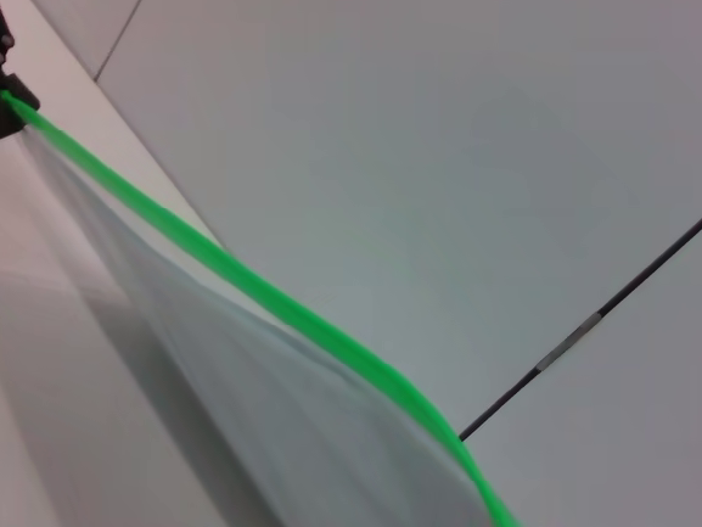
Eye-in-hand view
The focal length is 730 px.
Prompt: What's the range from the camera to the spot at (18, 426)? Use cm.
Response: Looks like 32.6 cm.

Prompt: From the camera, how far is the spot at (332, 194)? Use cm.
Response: It's roughly 49.8 cm from the lens.

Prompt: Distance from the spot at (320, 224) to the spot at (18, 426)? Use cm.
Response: I'd say 23.9 cm.

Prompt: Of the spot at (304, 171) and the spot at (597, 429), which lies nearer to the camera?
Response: That's the spot at (597, 429).

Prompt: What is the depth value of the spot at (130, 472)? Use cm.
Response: Close to 34.6 cm.

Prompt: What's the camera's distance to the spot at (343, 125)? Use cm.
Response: About 49.2 cm.

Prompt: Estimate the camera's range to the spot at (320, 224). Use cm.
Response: 50.4 cm.

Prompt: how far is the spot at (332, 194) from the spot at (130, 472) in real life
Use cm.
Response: About 22.9 cm apart.

